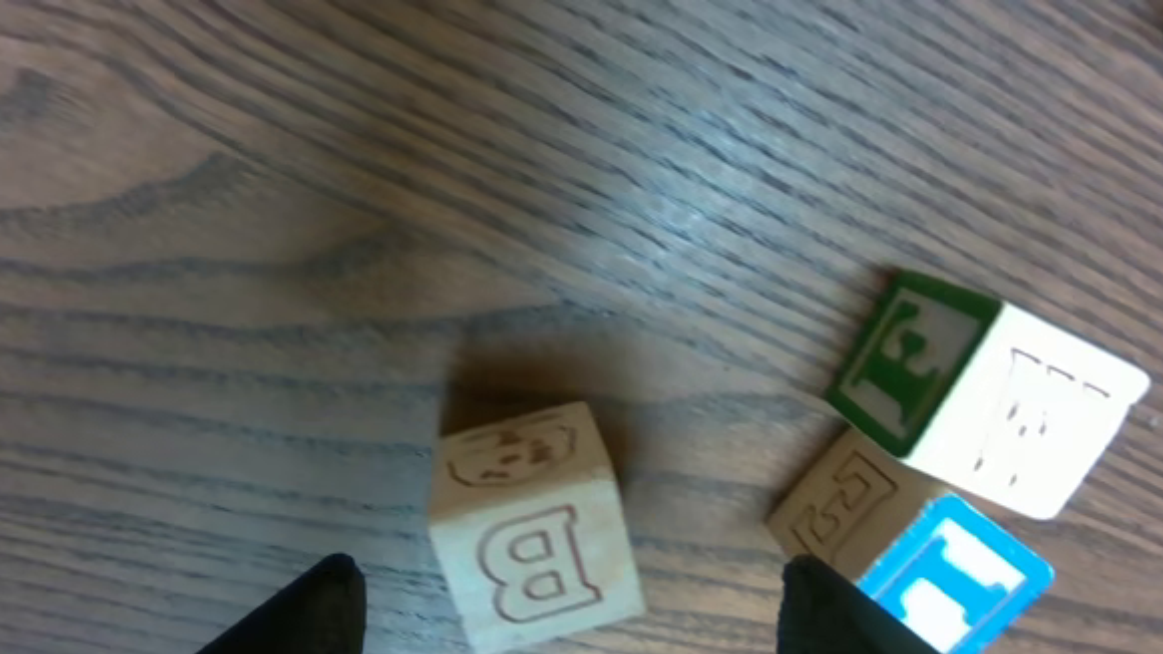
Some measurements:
If the gripper drifted off the lettered block at pixel (x=530, y=540) and ended up over the small pale block at pixel (x=869, y=514), which way did it drift, right or left?

right

In the camera image, is it false that the lettered block at pixel (x=530, y=540) isn't on the small pale block at pixel (x=869, y=514)'s left?

yes

